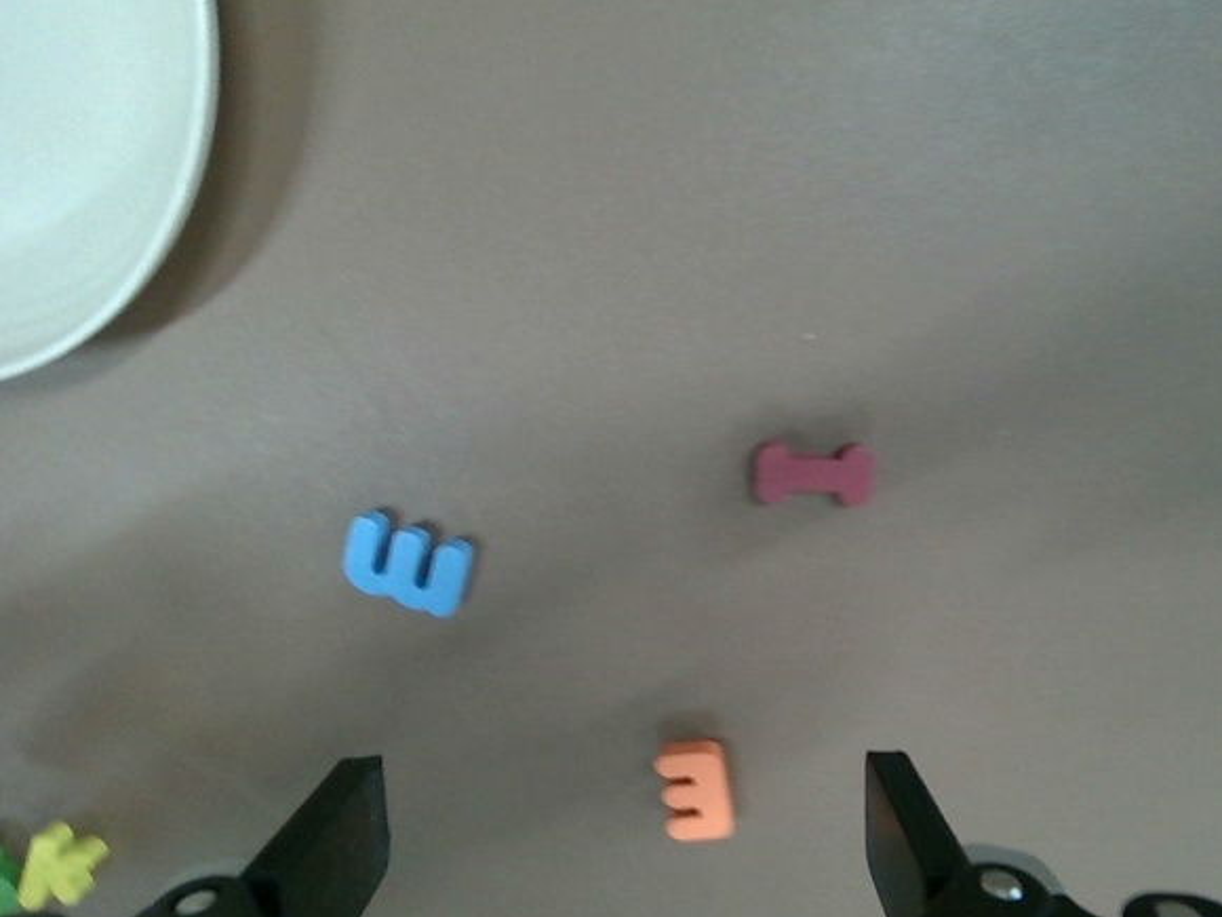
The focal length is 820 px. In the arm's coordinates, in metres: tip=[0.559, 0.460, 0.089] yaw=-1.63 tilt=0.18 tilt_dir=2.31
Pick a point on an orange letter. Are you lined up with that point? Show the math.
Orange letter: at (696, 795)
Spot straight below the gripper: (678, 594)
Error right in the picture ≈ 0.006 m
Error up in the picture ≈ -0.065 m
Picture right, in the arm's axes = (cos(yaw), sin(yaw)) = (cos(-1.63), sin(-1.63)) = (-0.059, -0.998)
Picture up, in the arm's axes = (-sin(yaw), cos(yaw)) = (0.998, -0.059)
Move = error right × picture right + error up × picture up = 0.006 × (-0.059, -0.998) + (-0.065) × (0.998, -0.059) = (-0.065, -0.002) m
Target = tip + move = (0.559, 0.460) + (-0.065, -0.002) = (0.494, 0.458) m
Length of the move = √((-0.065)² + (-0.002)²) = 0.065 m
Lined up (within 0.02 m)? 0.065 ≥ 0.02, so no
